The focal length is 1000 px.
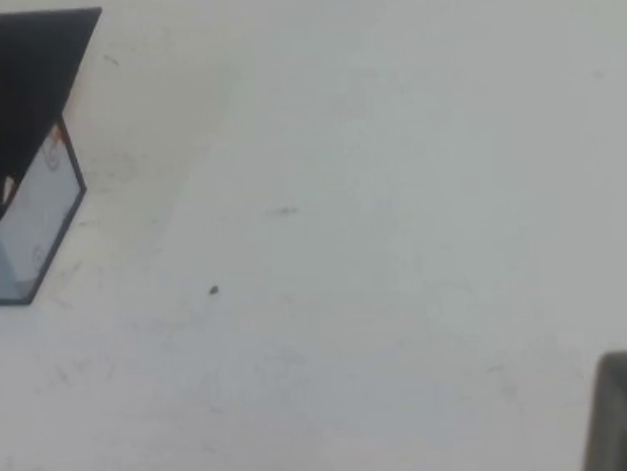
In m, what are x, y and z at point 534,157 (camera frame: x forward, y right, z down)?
(0.392, 0.086, -0.030)

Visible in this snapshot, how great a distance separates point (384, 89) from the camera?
44.3 cm

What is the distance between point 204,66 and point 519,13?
0.15 meters

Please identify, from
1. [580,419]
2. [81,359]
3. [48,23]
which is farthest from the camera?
[48,23]

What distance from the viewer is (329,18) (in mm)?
495

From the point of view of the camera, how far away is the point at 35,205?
374 mm

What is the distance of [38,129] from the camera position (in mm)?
381

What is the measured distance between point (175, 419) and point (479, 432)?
9.6 centimetres

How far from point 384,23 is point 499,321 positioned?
20.5 cm

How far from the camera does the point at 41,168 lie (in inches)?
14.86

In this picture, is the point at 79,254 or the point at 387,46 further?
the point at 387,46

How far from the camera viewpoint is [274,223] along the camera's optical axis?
1.262 feet

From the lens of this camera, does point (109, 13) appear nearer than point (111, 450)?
No

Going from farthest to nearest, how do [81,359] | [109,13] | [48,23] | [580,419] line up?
[109,13] → [48,23] → [81,359] → [580,419]

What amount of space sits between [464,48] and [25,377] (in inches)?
9.59

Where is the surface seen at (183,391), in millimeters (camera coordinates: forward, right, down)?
(326, -43, 51)

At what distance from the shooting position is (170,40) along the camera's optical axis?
0.50m

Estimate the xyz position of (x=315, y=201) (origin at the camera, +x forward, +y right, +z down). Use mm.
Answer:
(391, 1, -13)

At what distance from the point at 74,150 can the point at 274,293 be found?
0.14m

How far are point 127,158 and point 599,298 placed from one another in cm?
20.9

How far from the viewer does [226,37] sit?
498 millimetres

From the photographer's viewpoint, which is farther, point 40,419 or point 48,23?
point 48,23

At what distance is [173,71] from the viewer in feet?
1.57
